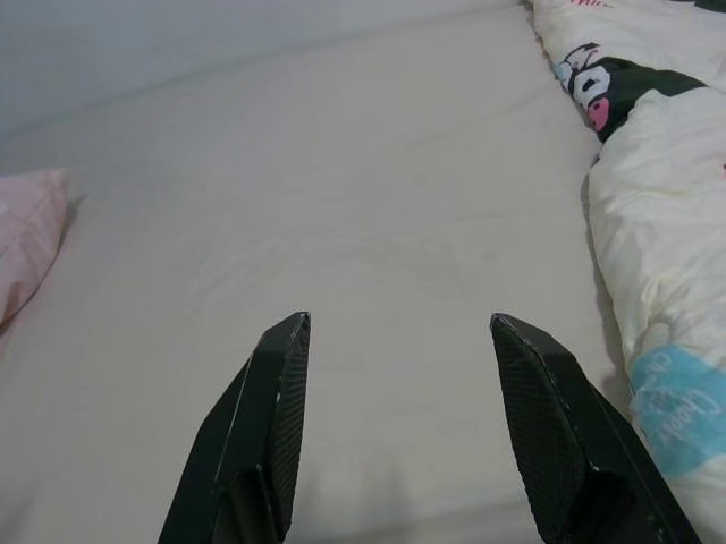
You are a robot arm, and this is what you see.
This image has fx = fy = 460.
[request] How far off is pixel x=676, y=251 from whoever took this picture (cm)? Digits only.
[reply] 36.6
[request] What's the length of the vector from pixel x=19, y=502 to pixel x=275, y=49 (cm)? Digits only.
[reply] 83.3
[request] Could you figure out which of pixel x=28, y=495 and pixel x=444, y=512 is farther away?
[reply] pixel x=28, y=495
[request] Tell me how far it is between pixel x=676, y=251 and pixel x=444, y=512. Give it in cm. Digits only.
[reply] 27.3
